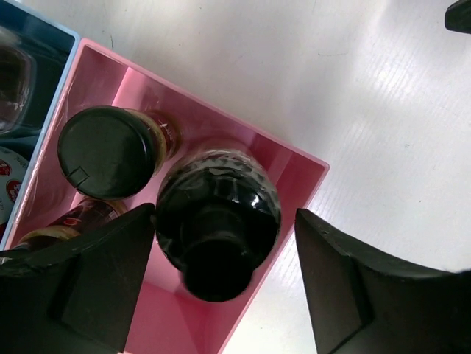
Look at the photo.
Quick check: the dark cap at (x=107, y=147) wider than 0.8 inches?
yes
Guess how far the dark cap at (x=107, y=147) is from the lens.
121 millimeters
